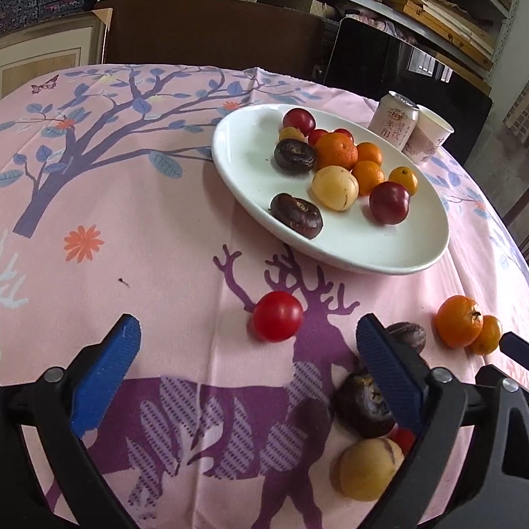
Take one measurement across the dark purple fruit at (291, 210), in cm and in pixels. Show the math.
Actual size ≈ 4.2 cm
Endpoints: (272, 199), (322, 228)
Apparent size = sqrt((322 - 272)^2 + (228 - 199)^2) = 58 px
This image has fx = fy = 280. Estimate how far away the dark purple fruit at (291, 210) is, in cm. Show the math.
Depth = focal length * actual size / apparent size = 280 * 4.2 / 58 = 20.3 cm
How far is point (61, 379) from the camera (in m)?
0.064
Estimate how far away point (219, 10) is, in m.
0.749
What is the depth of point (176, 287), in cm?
17.4
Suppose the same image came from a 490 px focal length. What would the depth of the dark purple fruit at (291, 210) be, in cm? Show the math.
Depth = focal length * actual size / apparent size = 490 * 4.2 / 58 = 35.5 cm
